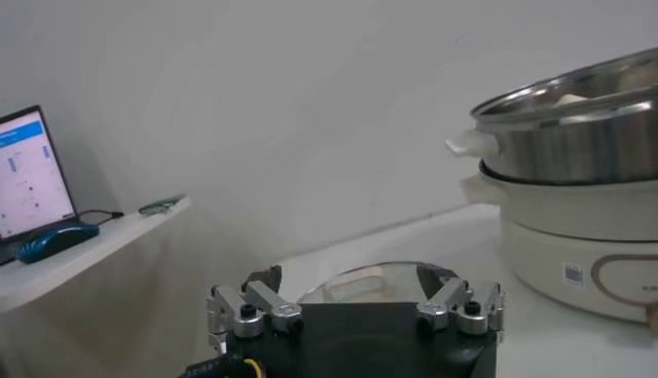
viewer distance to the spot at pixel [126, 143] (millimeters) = 738
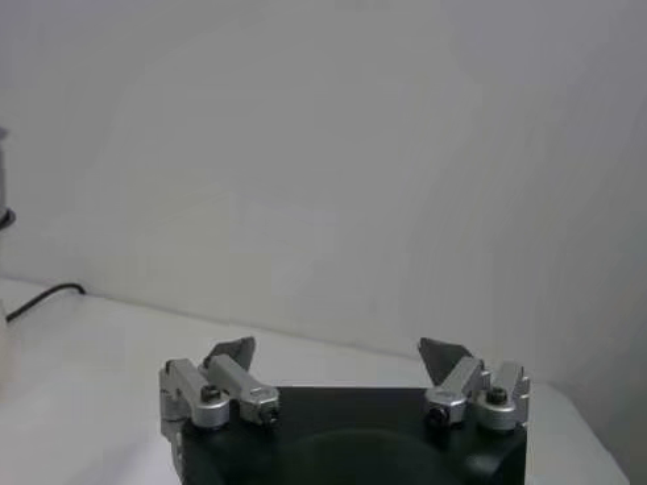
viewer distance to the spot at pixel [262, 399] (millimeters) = 142
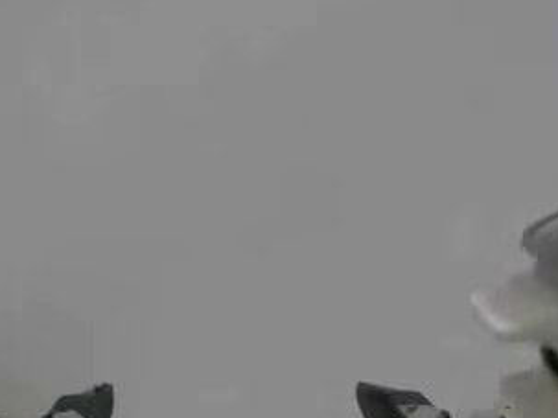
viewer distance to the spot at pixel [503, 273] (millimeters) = 645
